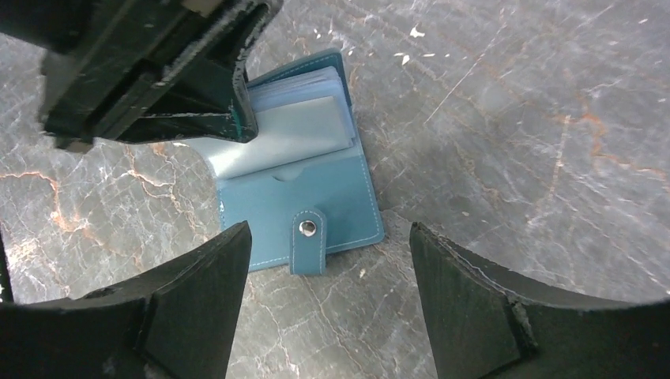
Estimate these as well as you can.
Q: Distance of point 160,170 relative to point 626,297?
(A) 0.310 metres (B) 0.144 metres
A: A
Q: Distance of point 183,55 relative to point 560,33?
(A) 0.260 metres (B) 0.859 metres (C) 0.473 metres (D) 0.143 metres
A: A
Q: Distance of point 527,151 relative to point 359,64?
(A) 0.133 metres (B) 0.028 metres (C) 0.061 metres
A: A
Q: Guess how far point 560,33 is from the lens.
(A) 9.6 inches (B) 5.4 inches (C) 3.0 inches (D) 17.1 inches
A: A
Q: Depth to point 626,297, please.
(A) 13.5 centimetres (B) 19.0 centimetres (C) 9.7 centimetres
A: B
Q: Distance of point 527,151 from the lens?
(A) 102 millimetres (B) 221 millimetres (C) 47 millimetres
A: B
